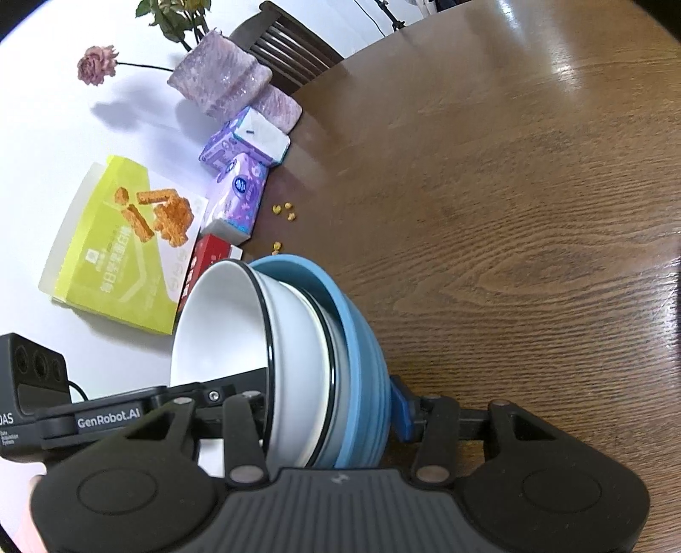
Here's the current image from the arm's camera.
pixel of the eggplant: No eggplant in view.
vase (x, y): [221, 83]
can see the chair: Yes.
